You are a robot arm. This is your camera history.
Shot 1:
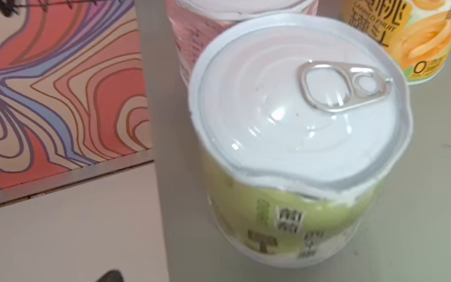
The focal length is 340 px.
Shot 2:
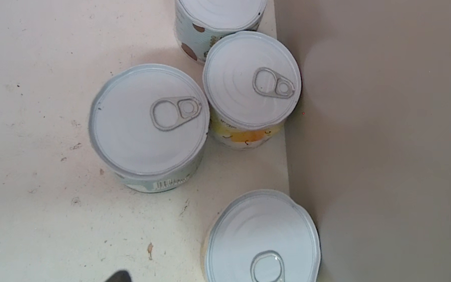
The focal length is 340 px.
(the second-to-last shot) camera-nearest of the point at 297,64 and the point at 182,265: point at 297,64
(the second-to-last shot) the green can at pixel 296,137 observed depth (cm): 10.3
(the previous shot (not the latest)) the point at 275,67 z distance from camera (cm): 11.8
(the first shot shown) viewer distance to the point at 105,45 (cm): 45.5
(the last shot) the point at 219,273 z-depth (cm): 22.1
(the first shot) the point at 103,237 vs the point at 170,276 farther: point at 103,237
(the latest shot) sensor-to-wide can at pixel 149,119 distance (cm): 23.8
